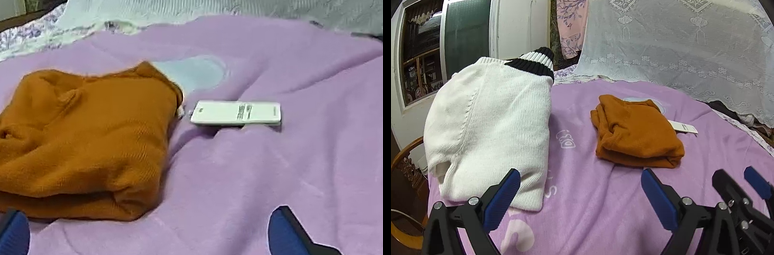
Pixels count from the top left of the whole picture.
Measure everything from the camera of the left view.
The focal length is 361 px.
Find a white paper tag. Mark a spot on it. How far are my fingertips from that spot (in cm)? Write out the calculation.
Where the fingertips would meet: pixel (153, 214), depth ≈ 12.9 cm
White paper tag: pixel (236, 114), depth ≈ 32.9 cm
Forward = object depth − fingertip depth = 32.9 − 12.9 = 20.0 cm
Right of the fingertips ≈ 7.9 cm
Down from the fingertips ≈ -3.8 cm
Total distance = √(forward² + right² + down²) = √(20.0² + 7.9² + (-3.8)²) = 21.8 cm
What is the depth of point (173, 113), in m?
0.325
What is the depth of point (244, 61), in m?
0.490
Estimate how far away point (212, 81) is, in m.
0.443
